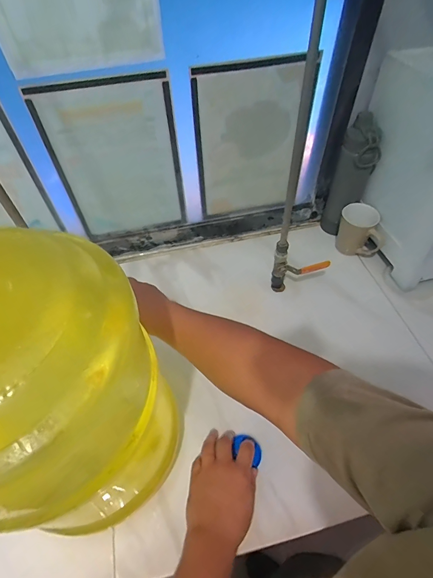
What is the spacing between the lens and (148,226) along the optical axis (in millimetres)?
750

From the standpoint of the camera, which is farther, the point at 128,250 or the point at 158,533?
the point at 128,250

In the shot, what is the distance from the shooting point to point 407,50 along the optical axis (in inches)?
26.13

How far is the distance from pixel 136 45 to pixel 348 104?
1.310 feet

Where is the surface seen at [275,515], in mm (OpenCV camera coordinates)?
(86, 329, 471)

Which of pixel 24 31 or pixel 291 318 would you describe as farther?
pixel 291 318

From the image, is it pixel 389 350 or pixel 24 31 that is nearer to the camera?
pixel 24 31

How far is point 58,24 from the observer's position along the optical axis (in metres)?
0.46

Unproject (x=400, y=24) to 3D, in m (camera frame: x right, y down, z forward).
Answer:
(0.375, -0.536, 0.658)

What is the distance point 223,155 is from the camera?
664mm

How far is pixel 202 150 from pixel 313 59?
0.983 feet

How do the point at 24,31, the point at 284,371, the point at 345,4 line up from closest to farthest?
the point at 284,371 → the point at 24,31 → the point at 345,4

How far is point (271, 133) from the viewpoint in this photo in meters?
0.62

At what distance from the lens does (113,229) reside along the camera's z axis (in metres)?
0.73

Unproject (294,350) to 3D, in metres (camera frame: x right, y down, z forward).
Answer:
(0.086, 0.068, 0.360)

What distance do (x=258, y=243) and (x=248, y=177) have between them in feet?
0.56

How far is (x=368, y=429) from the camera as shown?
0.877ft

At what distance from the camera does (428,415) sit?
0.27 meters

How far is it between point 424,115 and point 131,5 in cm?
52.3

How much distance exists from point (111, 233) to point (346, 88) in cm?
55.7

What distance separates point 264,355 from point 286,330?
1.063ft

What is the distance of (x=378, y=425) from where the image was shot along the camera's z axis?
267 millimetres

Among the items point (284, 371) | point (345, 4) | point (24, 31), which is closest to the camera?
point (284, 371)
